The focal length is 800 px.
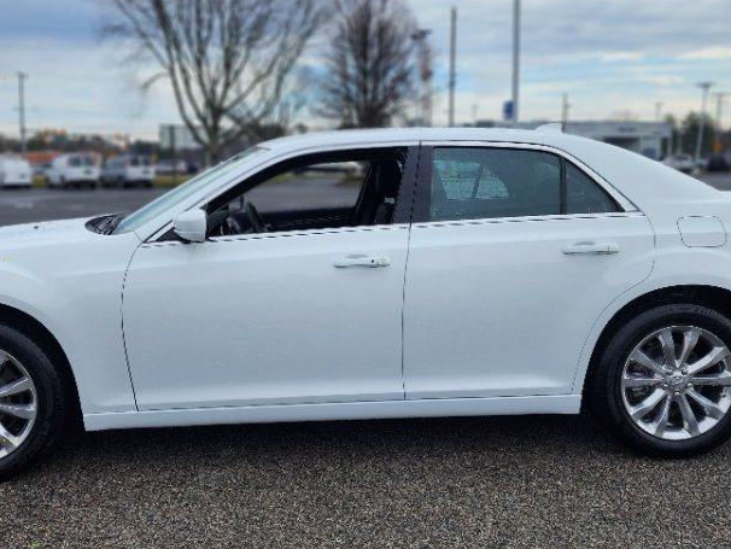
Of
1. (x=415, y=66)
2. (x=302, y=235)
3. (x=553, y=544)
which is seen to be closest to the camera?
(x=553, y=544)

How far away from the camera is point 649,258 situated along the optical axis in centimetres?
382

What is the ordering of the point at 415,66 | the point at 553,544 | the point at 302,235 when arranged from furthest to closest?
the point at 415,66
the point at 302,235
the point at 553,544

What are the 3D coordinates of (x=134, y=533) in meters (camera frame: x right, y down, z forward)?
(-0.91, 1.02, 3.15)

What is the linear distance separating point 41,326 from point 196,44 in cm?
3413

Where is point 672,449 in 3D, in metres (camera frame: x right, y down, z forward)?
(1.46, 0.83, 3.89)

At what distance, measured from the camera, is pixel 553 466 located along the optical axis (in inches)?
152

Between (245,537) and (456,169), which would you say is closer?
(245,537)

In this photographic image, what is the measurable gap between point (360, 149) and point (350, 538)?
1.86 metres

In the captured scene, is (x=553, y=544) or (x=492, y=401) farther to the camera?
(x=492, y=401)

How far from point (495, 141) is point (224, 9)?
3302 cm

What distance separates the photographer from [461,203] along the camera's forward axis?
12.7ft

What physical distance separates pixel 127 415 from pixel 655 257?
8.38 ft

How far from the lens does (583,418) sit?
461cm

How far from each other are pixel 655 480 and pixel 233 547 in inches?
75.9

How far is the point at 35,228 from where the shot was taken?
13.5 feet

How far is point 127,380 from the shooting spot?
361cm

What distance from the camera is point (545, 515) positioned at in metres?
3.34

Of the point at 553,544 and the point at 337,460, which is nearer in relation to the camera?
the point at 553,544

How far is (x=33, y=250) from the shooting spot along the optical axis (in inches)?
143

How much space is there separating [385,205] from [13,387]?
1.95 meters

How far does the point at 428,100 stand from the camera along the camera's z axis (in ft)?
136

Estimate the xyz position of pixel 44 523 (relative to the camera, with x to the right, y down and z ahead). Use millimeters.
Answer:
(-1309, 1011, 3234)
